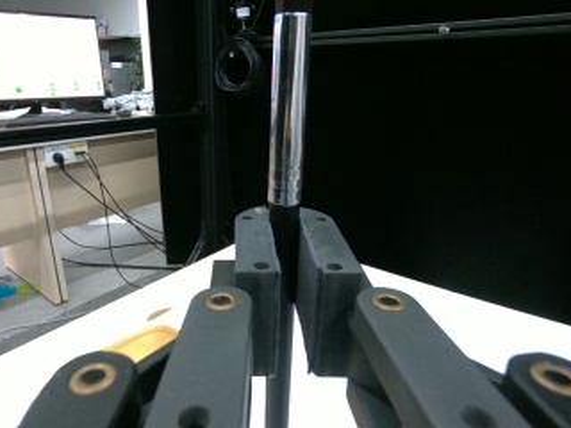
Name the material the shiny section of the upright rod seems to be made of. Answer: Polished metal, or a chrome-like finish.
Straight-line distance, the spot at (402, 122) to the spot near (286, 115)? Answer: ~1.05 meters.
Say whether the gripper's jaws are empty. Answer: No, they're holding something.
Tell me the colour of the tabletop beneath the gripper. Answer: The tabletop is white.
